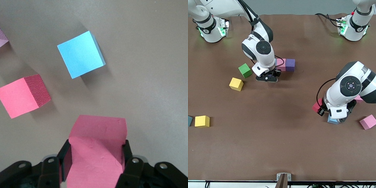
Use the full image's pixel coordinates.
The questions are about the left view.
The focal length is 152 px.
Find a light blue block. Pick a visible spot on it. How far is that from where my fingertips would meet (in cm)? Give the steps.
Where the fingertips would meet: at (96, 153), depth ≈ 16.4 cm
Light blue block: at (81, 54), depth ≈ 24.9 cm
Ahead = object depth − fingertip depth = 24.9 − 16.4 = 8.5 cm
Right of the fingertips ≈ -3.1 cm
Down from the fingertips ≈ -13.0 cm
Distance = √(ahead² + right² + down²) = √(8.5² + (-3.1)² + (-13.0)²) = 15.8 cm
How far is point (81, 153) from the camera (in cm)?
14.1
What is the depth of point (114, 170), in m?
0.142
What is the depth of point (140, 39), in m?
0.296
